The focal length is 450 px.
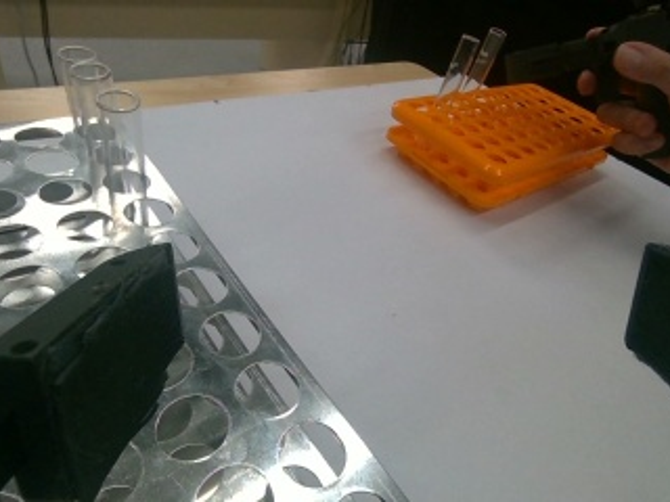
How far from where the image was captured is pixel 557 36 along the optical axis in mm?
1041

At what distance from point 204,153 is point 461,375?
0.828 ft

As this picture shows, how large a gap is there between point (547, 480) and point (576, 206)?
0.29 metres

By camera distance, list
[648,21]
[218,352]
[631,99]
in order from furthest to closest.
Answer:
[631,99]
[648,21]
[218,352]

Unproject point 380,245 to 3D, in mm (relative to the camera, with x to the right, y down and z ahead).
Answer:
(32, -4, 316)

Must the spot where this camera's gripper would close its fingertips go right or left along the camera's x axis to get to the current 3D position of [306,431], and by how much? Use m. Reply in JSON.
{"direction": "left", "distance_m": 0.023}

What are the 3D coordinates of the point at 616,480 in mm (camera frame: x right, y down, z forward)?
(137, 112, 214)

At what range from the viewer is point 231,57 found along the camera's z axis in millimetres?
2031

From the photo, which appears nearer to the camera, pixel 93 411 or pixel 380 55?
pixel 93 411

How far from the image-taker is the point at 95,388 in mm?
65

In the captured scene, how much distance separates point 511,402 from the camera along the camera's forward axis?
23.6 cm

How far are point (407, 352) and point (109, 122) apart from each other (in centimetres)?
17.9

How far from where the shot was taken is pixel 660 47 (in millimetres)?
311

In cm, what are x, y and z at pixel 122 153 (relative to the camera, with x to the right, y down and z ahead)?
(-8.5, -3.9, 18.5)

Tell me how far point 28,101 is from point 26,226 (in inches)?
12.18

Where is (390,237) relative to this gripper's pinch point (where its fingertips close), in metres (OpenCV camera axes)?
(0.025, -0.016, 0.213)

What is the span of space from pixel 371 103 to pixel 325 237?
0.25 metres

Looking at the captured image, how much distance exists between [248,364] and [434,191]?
28.3cm

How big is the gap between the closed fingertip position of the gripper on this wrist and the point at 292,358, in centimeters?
5.4

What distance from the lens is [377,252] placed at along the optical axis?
0.31 meters

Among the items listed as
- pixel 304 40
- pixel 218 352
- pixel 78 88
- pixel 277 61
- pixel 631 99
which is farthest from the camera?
pixel 277 61

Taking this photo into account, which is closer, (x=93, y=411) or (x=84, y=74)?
(x=93, y=411)

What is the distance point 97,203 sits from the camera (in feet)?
0.60

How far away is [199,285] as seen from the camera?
0.16 metres

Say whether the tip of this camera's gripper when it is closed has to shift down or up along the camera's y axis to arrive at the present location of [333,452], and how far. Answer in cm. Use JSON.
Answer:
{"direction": "down", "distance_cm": 5.0}

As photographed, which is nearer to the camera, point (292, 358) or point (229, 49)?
point (292, 358)

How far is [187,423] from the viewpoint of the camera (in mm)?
125
